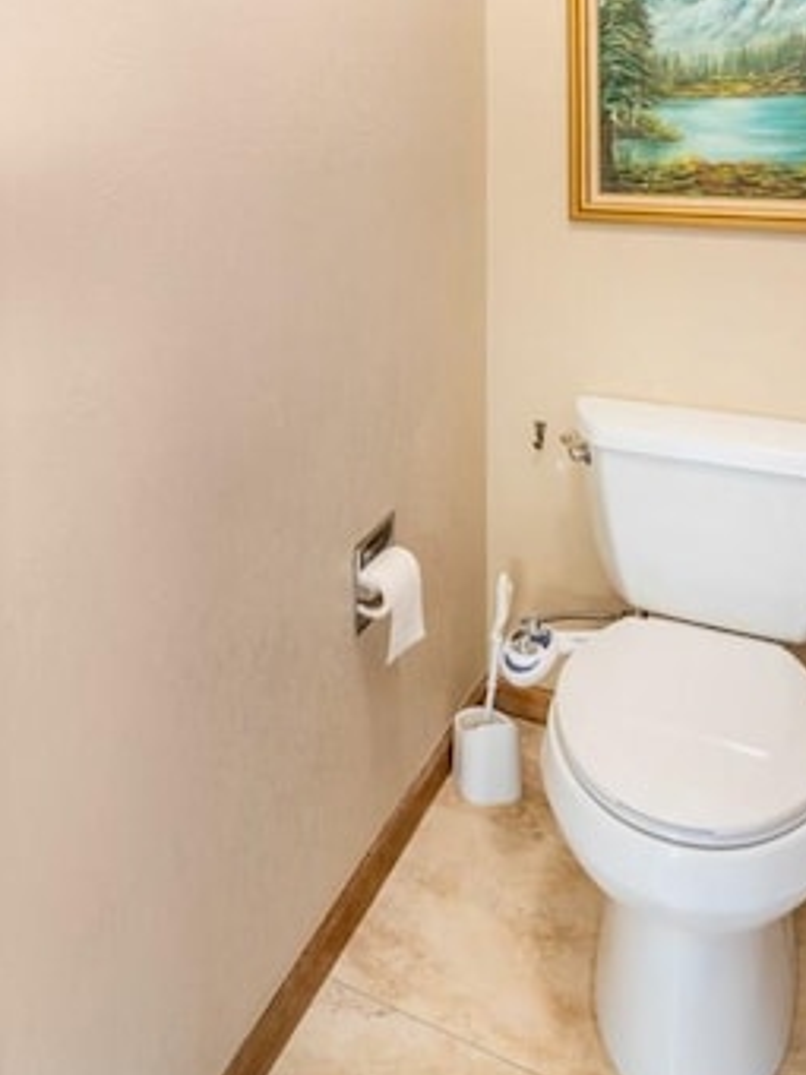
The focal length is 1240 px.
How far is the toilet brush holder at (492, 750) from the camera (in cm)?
227.9
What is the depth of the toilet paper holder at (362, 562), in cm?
185.9
